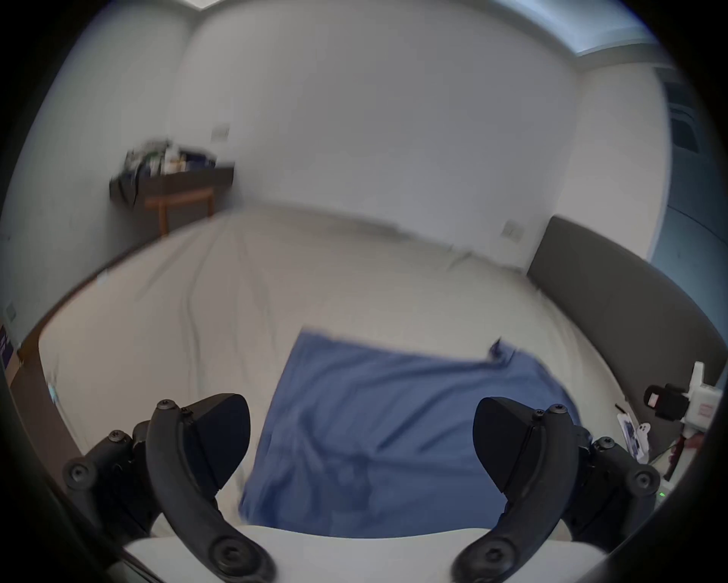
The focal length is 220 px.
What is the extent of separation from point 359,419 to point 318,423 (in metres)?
0.064

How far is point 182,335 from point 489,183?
1583 millimetres

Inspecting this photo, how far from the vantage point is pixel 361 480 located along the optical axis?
21.9cm

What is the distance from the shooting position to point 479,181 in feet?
3.609

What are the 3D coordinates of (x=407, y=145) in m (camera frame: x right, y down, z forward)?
(0.254, -0.861, 1.057)

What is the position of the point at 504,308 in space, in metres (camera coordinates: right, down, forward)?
(0.578, 0.062, 0.768)

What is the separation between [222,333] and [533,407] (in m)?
0.704

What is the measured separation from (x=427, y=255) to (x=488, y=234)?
58.5cm

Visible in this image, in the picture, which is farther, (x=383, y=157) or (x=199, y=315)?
(x=383, y=157)

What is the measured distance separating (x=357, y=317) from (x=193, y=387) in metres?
0.382

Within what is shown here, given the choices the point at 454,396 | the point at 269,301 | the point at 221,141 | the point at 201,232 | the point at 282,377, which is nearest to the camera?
the point at 282,377

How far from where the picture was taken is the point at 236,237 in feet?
2.471

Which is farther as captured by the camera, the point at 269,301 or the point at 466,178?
the point at 466,178

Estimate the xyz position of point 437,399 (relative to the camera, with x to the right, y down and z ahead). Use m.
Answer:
(0.137, 0.200, 0.360)

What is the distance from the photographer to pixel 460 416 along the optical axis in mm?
331

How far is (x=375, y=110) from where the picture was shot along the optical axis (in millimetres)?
964

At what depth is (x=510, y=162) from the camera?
3.261ft

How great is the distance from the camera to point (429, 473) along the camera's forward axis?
9.26 inches

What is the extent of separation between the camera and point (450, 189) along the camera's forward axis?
1.159 m

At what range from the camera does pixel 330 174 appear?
3.908 feet

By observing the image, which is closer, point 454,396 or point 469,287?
point 454,396

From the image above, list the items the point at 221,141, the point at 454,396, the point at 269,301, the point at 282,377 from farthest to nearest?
the point at 221,141 → the point at 269,301 → the point at 454,396 → the point at 282,377

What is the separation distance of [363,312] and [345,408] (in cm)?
26.6
